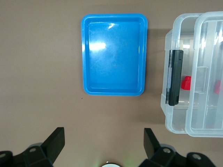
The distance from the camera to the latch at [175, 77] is 42 centimetres.
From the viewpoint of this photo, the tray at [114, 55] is 59 centimetres away.
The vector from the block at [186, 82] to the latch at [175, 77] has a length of 18 centimetres.
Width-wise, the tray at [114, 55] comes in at 27 centimetres.
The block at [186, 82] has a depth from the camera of 56 centimetres.
